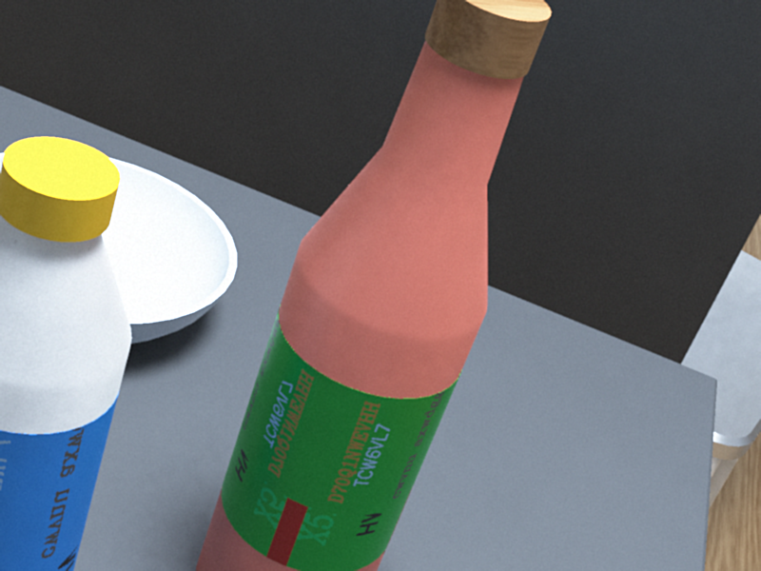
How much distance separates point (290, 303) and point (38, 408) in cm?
8.3

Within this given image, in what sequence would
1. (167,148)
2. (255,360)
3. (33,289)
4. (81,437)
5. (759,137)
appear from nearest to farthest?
(33,289) < (81,437) < (255,360) < (759,137) < (167,148)

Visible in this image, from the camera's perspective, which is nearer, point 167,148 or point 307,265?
point 307,265

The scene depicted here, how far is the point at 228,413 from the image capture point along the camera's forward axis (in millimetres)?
552

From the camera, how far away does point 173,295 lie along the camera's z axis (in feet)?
1.950

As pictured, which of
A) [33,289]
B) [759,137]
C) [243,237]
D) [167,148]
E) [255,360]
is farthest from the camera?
[167,148]

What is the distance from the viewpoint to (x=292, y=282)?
0.403 metres

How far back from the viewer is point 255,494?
42.9 cm

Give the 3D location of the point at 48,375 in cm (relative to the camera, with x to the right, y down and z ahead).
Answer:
(-8.7, 2.4, 35.4)

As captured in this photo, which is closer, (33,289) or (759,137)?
(33,289)

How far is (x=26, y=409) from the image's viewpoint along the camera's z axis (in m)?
0.357

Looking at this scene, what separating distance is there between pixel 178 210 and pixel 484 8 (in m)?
0.299

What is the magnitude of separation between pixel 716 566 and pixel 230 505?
5.189 feet

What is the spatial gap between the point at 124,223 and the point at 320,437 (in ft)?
0.817

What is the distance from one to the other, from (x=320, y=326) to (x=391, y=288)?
0.026 metres

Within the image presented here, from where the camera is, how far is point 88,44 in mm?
877

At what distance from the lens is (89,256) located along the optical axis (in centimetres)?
35.5

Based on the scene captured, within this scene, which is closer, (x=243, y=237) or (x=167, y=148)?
(x=243, y=237)

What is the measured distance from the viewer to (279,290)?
0.636 metres

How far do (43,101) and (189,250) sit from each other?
0.344 meters

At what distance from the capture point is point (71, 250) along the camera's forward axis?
350 millimetres

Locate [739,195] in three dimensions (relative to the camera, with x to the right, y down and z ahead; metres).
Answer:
(0.216, -0.054, 0.814)

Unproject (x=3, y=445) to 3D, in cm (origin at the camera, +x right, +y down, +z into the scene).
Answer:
(-10.1, 4.3, 36.3)
